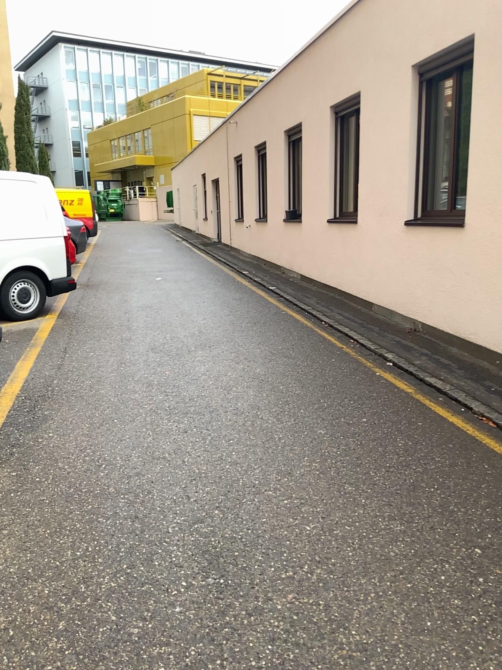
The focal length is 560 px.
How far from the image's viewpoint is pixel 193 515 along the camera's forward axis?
9.07 ft

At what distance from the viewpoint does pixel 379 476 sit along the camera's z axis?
3.18 meters

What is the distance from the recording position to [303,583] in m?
2.28

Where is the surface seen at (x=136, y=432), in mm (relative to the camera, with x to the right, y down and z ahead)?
(-769, 703, 3748)

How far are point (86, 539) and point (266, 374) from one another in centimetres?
263

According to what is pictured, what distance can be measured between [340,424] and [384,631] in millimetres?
1932

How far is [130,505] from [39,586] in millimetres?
658

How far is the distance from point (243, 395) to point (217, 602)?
2.35 meters

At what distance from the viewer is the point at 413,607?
2160 mm

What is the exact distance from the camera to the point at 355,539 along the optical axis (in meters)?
2.58

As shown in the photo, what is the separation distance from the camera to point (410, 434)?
3.77 metres

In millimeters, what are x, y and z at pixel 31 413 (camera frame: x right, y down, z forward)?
(-1583, 622, 4023)

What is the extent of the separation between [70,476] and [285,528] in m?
1.27

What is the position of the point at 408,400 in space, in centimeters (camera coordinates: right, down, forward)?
(125, 58, 441)

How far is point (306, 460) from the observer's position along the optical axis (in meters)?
3.37

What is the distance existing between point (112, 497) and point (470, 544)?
1779 mm

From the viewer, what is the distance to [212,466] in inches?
129

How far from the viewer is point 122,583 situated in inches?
89.4
